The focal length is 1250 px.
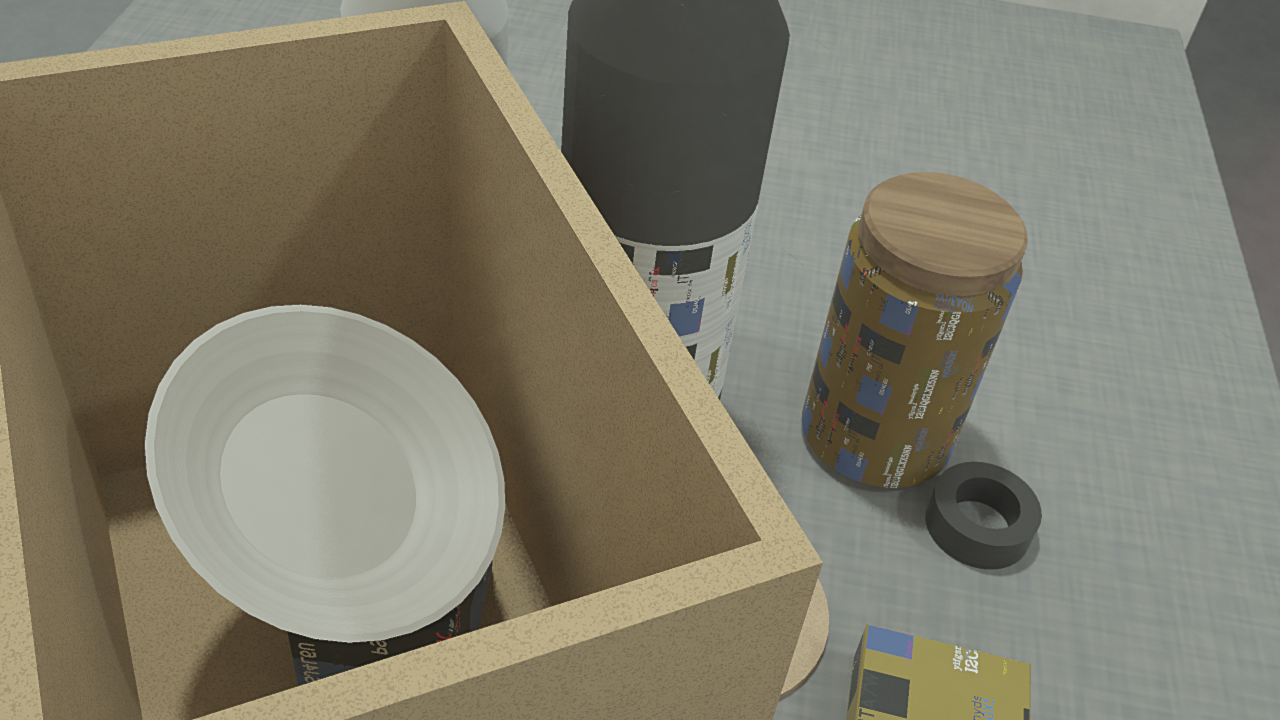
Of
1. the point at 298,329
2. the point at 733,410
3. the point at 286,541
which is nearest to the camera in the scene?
the point at 286,541

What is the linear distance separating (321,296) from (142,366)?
0.084m

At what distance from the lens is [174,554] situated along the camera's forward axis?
568mm

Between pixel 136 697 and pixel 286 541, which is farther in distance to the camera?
pixel 136 697

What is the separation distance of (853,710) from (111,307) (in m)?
0.358

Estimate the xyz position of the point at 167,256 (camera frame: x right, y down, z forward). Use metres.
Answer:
(-0.199, -0.044, 0.526)

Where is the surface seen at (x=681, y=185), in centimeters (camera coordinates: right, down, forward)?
(1.6, -6.9, 49.4)

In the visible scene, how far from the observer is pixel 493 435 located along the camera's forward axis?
596 mm

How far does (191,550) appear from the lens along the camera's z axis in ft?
1.394

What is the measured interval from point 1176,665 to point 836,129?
1.417 feet

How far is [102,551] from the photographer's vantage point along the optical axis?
0.518 meters

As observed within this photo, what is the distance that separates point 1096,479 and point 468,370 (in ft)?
1.087

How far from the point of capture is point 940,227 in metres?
0.555

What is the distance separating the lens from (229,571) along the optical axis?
43.4 centimetres

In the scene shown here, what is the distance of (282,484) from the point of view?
0.475 m

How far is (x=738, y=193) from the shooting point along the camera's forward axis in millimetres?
512

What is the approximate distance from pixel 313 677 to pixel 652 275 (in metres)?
0.215

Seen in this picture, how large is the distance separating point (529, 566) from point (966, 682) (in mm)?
201

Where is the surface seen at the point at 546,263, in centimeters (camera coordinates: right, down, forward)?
(-3.4, -3.5, 45.2)

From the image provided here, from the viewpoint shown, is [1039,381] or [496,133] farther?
[1039,381]

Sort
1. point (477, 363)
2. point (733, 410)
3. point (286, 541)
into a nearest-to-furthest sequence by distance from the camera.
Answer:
point (286, 541) < point (477, 363) < point (733, 410)

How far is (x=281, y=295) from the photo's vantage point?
0.565 meters
